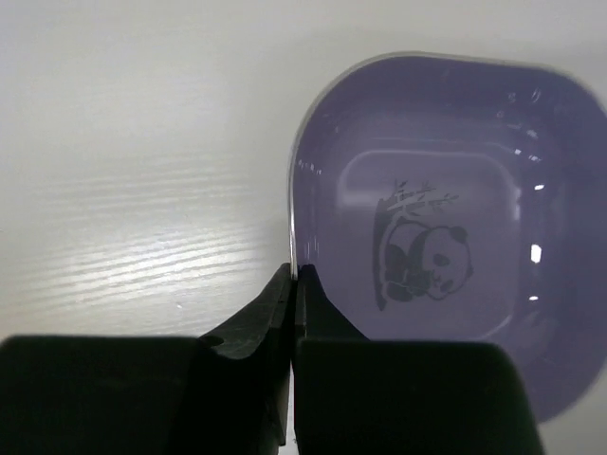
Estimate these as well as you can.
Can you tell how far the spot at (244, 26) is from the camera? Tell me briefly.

Estimated at 16.9 centimeters.

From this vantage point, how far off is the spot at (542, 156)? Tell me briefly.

17.8 centimeters or so.

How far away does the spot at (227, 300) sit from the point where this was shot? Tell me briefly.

Maybe 17.8 centimeters.

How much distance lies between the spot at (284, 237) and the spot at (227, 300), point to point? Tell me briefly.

That's roughly 4.1 centimeters.

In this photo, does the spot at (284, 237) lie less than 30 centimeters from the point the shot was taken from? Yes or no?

Yes.

